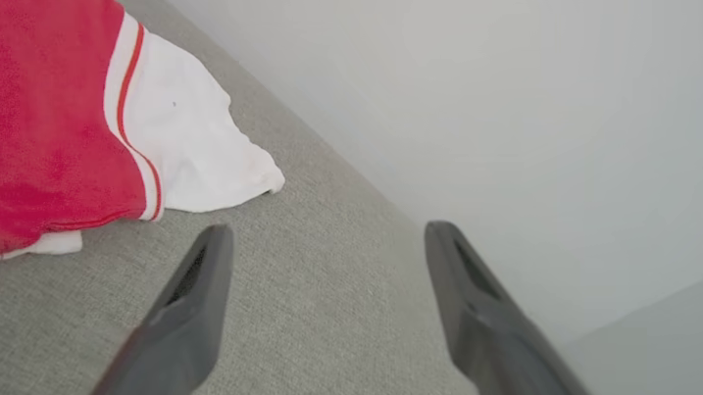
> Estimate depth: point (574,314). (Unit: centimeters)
about 83.7 centimeters
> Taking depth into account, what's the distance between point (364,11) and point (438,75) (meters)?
about 0.119 meters
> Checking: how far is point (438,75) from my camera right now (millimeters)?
about 577 millimeters
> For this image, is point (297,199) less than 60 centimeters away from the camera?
yes
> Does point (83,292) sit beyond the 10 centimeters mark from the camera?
yes
